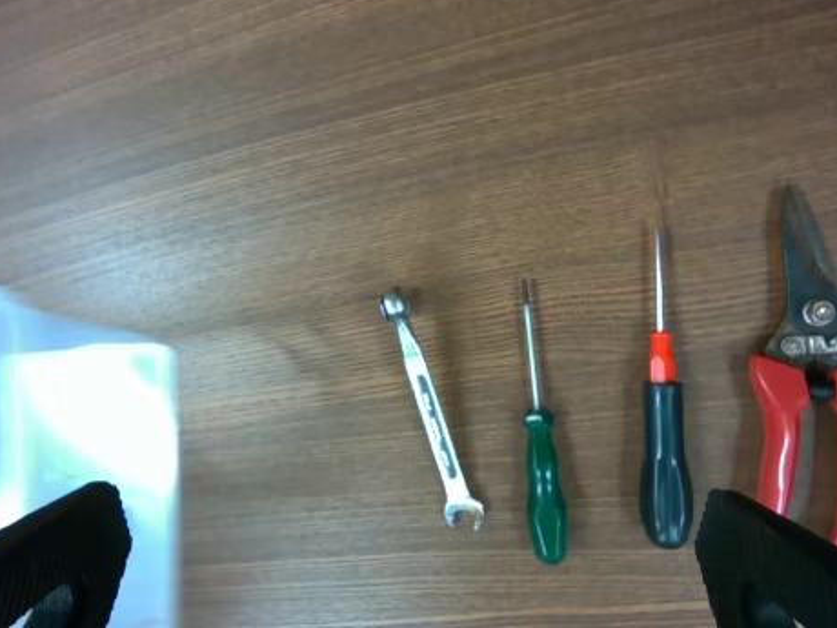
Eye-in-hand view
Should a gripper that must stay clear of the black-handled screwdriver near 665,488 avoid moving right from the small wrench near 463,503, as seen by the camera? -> Yes
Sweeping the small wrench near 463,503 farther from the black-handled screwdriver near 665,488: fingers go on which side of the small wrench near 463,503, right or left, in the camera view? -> Right
